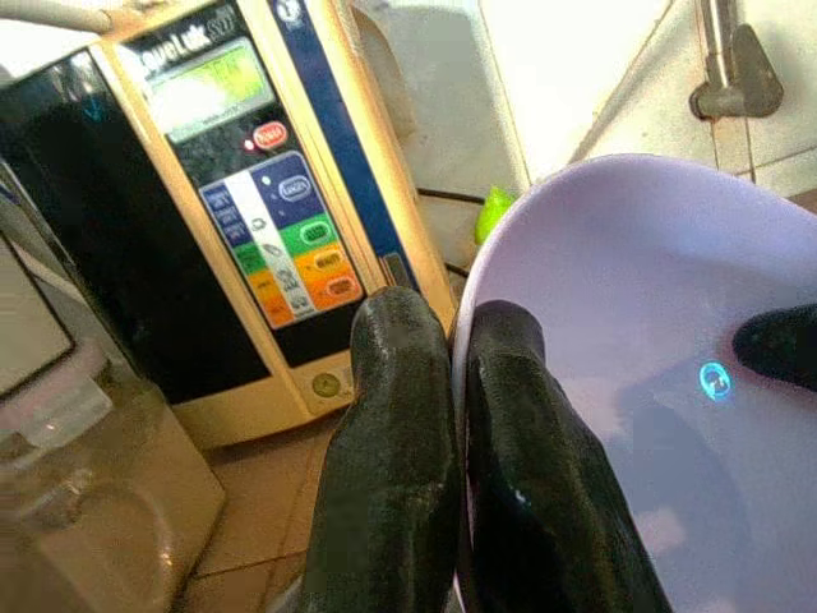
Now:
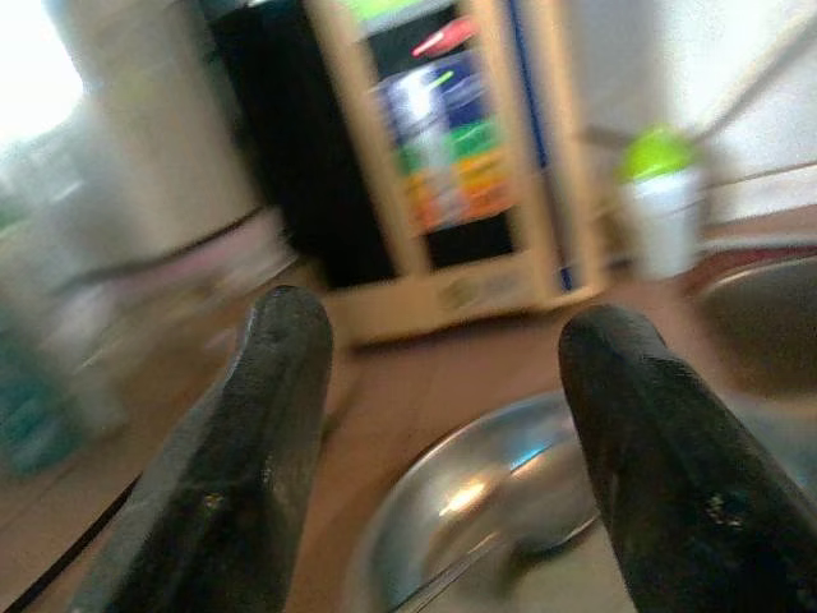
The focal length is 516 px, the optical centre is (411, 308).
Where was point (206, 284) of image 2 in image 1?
[15, 442]
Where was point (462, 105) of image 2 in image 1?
[289, 205]
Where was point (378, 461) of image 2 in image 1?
[243, 591]
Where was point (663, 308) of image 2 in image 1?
hidden
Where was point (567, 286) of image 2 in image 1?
hidden
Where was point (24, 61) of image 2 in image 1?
out of view
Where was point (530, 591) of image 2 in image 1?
out of view
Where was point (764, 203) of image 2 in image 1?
hidden
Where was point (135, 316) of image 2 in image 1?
out of view
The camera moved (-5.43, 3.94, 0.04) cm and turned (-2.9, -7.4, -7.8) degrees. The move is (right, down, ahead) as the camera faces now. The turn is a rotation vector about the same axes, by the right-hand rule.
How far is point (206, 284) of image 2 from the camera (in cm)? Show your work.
In image 1: (15, 442)
Lens distortion: small
Corrected for the turn = (15, 442) rotated by (2.9, 7.4, 7.8) degrees = (104, 359)
Shift in x = 104 - 206 = -102 px
Pixels from centre = 104 - 411 = -307 px
Depth = (focal length * move right - pixels from centre * move ahead) / shift = (516 * (-5.43) - (-307) * 0.04) / (-102) = (-2801.88 - (-12.28)) / (-102) = -2789.6 / (-102) = 27.3 cm
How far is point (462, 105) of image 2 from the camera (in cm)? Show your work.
In image 1: (289, 205)
Lens distortion: small
Corrected for the turn = (289, 205) rotated by (2.9, 7.4, 7.8) degrees = (373, 169)
Shift in x = 373 - 462 = -89 px
Pixels from centre = 373 - 411 = -38 px
Depth = (focal length * move right - pixels from centre * move ahead) / shift = (516 * (-5.43) - (-38) * 0.04) / (-89) = (-2801.88 - (-1.52)) / (-89) = -2800.36 / (-89) = 31.5 cm
